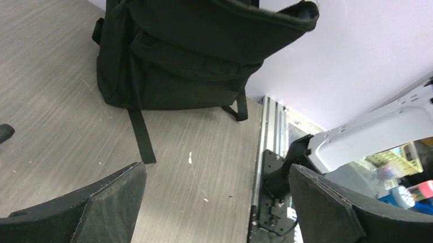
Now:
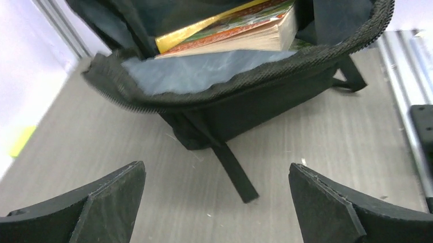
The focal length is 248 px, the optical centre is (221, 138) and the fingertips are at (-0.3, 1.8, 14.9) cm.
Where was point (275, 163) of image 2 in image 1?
[169, 147]
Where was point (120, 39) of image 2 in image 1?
out of view
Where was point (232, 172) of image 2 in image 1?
[139, 136]
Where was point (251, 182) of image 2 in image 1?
[152, 150]
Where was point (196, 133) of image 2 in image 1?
[123, 88]
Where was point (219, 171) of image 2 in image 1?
[123, 132]
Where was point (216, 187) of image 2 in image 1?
[114, 144]
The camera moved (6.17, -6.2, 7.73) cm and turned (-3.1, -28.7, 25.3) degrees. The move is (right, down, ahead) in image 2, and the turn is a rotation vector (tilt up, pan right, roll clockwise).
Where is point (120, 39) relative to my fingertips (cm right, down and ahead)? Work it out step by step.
Same point in image 1: out of view, so can't triangulate
Depth by eye ~ 27.2 cm
Right of the camera = (x - centre x) * depth / focal length = (120 - 221) * 27.2 / 248 = -11.1 cm
Down from the camera = (y - centre y) * depth / focal length = (39 - 138) * 27.2 / 248 = -10.9 cm
Offset = (right, down, depth) - fingertips = (-11.1, -10.9, 27.2) - (-0.3, 1.8, 14.9) = (-10.8, -12.7, 12.3) cm
Is that point where the fingertips would close? no
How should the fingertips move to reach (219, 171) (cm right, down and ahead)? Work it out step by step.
Same point in image 1: (123, 132)
Lens distortion: small
With the camera's turn undone = (123, 132) rotated by (3.1, 28.7, -25.3) degrees = (252, 133)
Shift in y = 133 - 171 = -38 px
Pixels from centre = 133 - 138 = -5 px
Depth = (focal length * move down - pixels from centre * move ahead) / shift = (248 * (-6.2) - (-5) * 7.73) / (-38) = (-1537.6 - (-38.65)) / (-38) = -1498.95 / (-38) = 39.4 cm
Right of the camera = (x - centre x) * depth / focal length = (219 - 221) * 39.4 / 248 = -0.3 cm
Down from the camera = (y - centre y) * depth / focal length = (171 - 138) * 39.4 / 248 = 5.2 cm
Offset = (right, down, depth) - fingertips = (-0.3, 5.2, 39.4) - (-0.3, 1.8, 14.9) = (0.0, 3.4, 24.5) cm
Is that point where the fingertips would close? no
